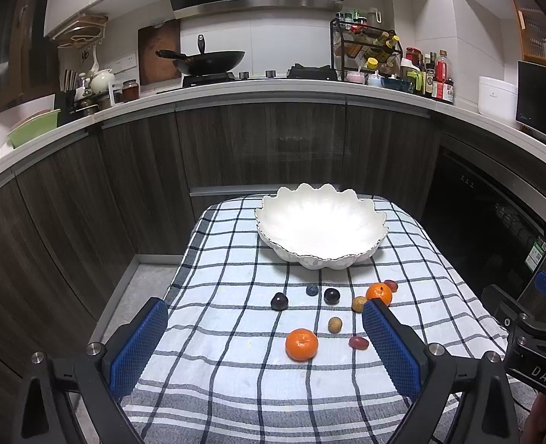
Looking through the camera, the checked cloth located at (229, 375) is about 10 in away.
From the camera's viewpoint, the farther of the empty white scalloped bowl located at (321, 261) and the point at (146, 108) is the point at (146, 108).
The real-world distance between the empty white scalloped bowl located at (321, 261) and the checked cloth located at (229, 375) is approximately 9 in.
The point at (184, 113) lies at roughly 28 in from the camera.
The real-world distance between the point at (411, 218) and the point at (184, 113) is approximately 31 in.
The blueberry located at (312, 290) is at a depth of 15 in.
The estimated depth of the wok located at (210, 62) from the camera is 31 in.
